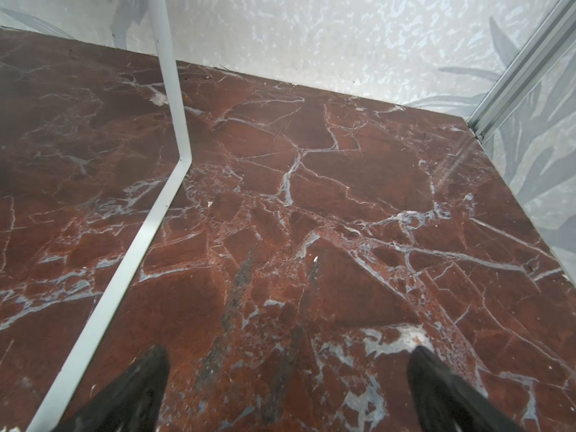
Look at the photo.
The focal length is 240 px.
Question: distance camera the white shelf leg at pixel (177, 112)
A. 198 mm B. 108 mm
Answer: A.

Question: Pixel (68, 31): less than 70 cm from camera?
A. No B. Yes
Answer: B.

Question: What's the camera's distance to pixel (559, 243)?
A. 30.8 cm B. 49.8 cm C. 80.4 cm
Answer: A.

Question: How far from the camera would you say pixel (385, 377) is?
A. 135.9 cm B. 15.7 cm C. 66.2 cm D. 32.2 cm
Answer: B.

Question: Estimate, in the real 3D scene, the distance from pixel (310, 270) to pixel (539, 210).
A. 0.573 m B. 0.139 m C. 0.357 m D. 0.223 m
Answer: C.

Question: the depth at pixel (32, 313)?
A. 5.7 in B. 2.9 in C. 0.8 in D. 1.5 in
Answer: A.

